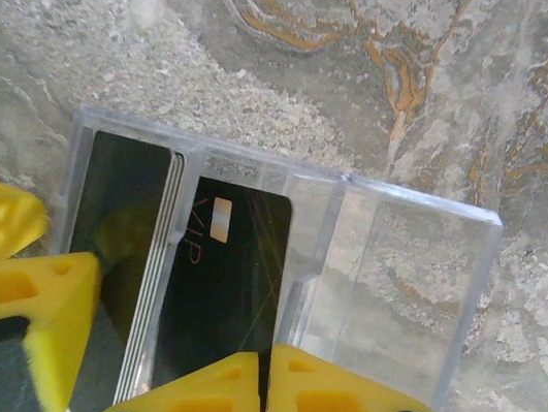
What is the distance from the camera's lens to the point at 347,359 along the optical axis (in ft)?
0.50

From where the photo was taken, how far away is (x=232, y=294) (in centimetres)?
9.9

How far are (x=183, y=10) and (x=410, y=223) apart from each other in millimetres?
111

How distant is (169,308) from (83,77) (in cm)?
9.0

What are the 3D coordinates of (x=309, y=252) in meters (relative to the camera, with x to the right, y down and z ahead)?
(0.013, 0.017, 0.149)

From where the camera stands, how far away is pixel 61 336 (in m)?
0.09

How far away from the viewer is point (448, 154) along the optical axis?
14.8 centimetres

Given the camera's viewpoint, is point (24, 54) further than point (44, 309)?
Yes

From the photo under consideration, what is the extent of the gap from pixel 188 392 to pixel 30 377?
0.04 metres

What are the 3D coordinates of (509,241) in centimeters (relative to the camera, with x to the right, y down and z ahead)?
(8.7, 1.3, 15.1)

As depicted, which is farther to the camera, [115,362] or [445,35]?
[445,35]

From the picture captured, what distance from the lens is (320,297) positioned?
5.93 inches

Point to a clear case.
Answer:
[393,278]

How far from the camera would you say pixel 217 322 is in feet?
0.33

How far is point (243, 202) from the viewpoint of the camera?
9.8cm

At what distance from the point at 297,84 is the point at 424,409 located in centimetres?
11.1

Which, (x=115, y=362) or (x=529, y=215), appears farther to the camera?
(x=529, y=215)

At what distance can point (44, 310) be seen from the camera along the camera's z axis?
8.2cm
